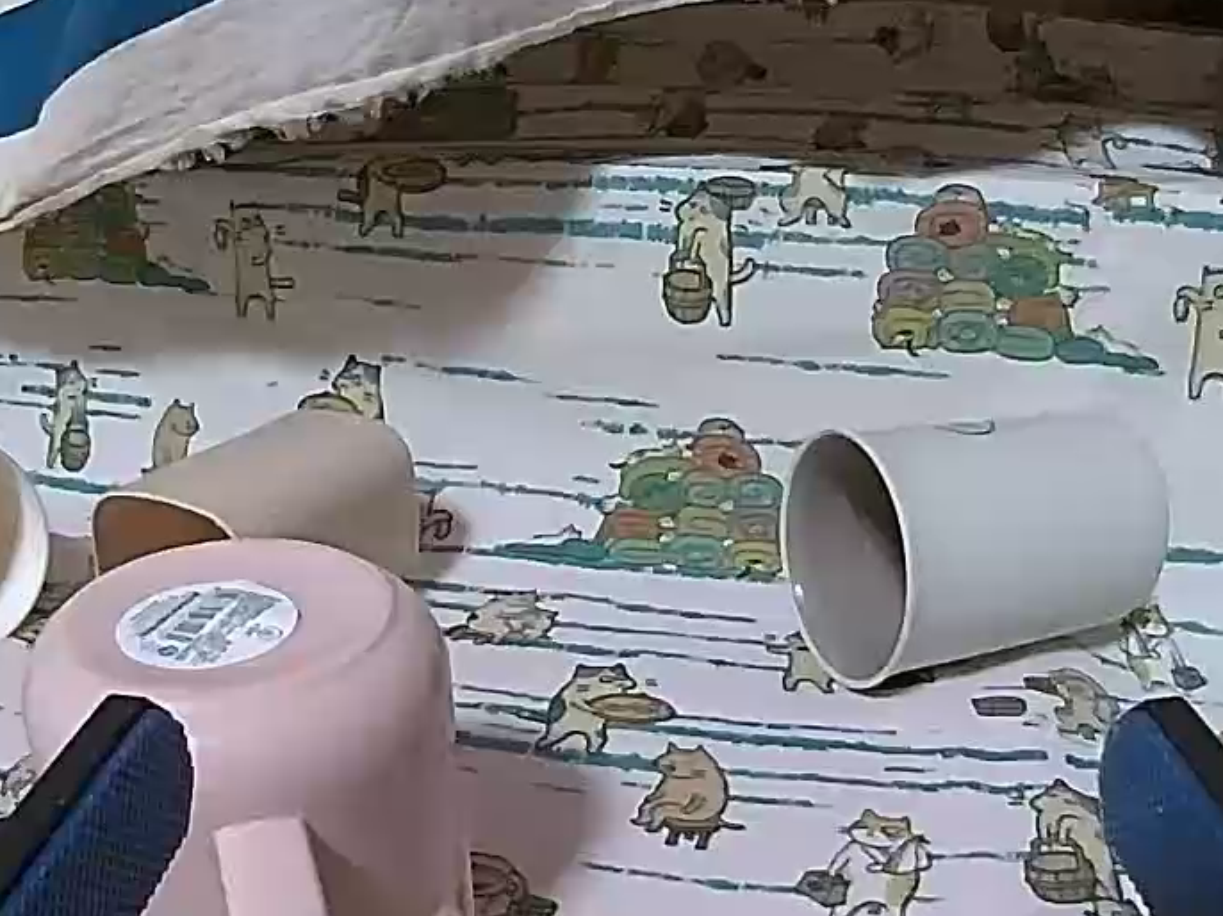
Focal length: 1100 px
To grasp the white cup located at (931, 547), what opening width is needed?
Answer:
7.1 cm.
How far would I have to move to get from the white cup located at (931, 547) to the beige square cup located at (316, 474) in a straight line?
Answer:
19.0 cm.
